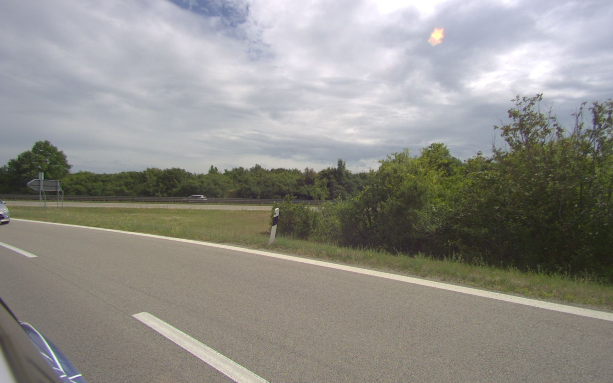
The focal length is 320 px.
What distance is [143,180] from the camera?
68.3m

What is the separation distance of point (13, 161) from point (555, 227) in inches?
3550

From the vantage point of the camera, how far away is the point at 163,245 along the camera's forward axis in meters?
9.29

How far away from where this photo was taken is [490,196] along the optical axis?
10724 mm

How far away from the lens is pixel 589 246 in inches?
307

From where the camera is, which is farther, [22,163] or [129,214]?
[22,163]

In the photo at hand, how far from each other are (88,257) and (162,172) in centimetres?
6844

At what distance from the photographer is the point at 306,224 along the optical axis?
1673 cm

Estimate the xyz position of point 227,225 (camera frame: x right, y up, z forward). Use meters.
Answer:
(-5.47, -2.51, 23.56)

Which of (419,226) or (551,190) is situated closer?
(551,190)

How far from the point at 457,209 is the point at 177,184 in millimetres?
62687

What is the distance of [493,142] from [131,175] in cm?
7347

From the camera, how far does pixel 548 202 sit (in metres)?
8.94

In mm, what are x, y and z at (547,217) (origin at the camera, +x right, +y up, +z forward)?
(6336, -690, 8209)

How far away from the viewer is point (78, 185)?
67.4 m

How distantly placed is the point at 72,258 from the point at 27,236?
6466mm

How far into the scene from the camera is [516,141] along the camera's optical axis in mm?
9871

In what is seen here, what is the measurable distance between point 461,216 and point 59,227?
17.3 metres

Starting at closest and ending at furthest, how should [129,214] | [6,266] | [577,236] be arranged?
[6,266] < [577,236] < [129,214]

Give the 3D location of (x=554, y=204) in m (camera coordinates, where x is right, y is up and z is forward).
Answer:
(6.49, -0.34, 8.18)

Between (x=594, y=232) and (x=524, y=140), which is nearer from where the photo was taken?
(x=594, y=232)

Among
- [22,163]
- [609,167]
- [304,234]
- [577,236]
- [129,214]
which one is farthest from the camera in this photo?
[22,163]

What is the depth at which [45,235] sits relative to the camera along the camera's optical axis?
39.2 feet
